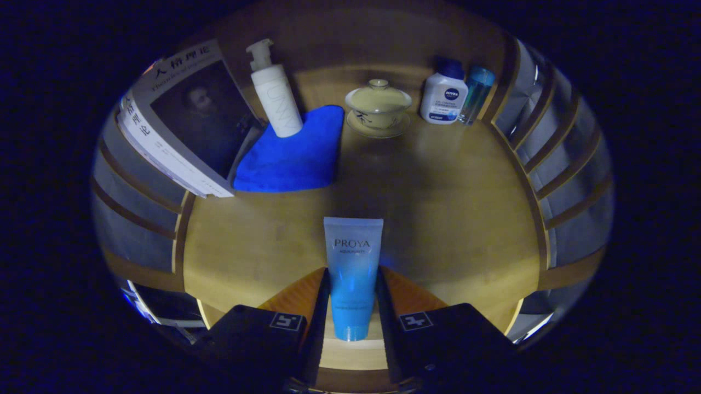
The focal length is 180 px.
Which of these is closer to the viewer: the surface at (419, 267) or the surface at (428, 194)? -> In the comparison between the surface at (419, 267) and the surface at (428, 194), the closer to the camera is the surface at (419, 267).
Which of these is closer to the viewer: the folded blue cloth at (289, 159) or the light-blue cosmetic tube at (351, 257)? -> In the comparison between the folded blue cloth at (289, 159) and the light-blue cosmetic tube at (351, 257), the closer to the camera is the light-blue cosmetic tube.
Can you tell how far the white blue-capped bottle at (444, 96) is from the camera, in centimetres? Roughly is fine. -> The range from the camera to the white blue-capped bottle at (444, 96) is 17 centimetres.
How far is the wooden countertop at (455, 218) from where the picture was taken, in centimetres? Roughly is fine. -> From the lens, the wooden countertop at (455, 218) is about 16 centimetres away.
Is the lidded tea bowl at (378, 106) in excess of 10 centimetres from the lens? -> yes
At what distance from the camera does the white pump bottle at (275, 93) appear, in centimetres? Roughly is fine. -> The distance between the lens and the white pump bottle at (275, 93) is 16 centimetres.
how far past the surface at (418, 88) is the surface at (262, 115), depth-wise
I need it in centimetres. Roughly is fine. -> Compared with the surface at (418, 88), the surface at (262, 115) is farther from the lens by 4 centimetres.
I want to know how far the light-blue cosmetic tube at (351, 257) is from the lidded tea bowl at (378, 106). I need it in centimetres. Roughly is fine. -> The light-blue cosmetic tube at (351, 257) and the lidded tea bowl at (378, 106) are 17 centimetres apart.
